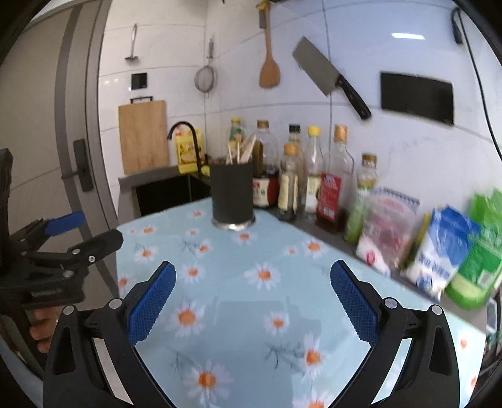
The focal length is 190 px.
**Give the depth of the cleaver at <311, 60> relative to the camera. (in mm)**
About 380 mm.

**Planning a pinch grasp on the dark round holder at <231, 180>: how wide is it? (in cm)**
Best guess: 9.9 cm.

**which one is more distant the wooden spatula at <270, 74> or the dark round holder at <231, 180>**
The wooden spatula, it's more distant.

